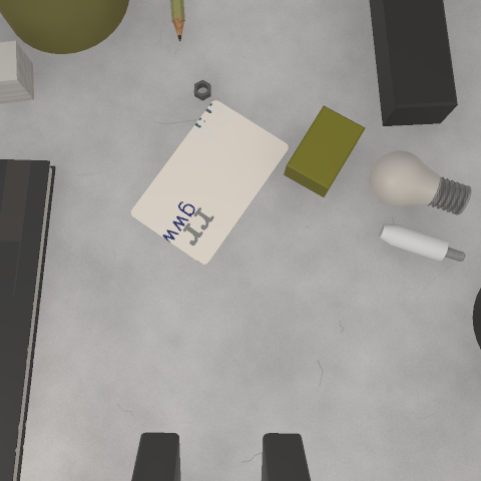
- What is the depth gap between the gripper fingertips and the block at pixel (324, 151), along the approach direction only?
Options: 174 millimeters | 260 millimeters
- 174 millimeters
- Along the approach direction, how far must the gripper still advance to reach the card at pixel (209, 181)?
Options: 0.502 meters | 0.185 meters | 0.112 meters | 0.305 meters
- 0.185 meters
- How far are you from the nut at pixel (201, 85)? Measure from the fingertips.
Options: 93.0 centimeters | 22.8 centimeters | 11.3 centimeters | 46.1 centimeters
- 22.8 centimeters
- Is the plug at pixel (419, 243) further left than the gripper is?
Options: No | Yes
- No
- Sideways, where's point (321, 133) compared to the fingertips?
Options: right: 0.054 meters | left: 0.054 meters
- right: 0.054 meters
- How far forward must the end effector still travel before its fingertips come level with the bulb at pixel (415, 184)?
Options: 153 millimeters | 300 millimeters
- 153 millimeters
